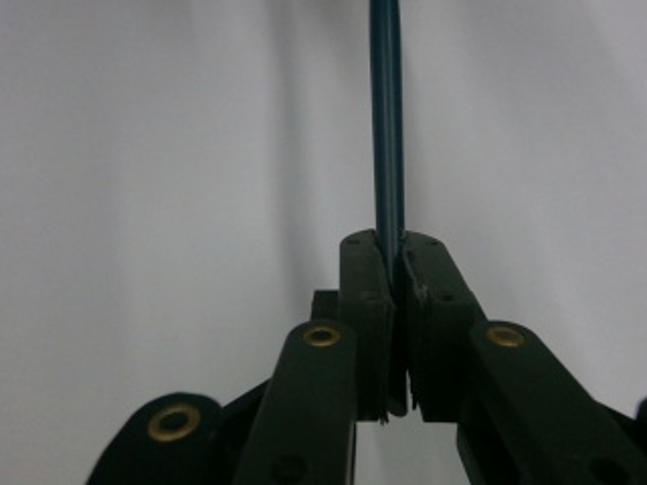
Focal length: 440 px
proximity winner the dark blue handle at pixel [387, 122] vs pixel [136, 322] = dark blue handle at pixel [387, 122]
pixel [195, 180] compared to pixel [373, 411], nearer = pixel [373, 411]
nearer the camera, pixel [360, 445] or pixel [87, 100] = pixel [360, 445]
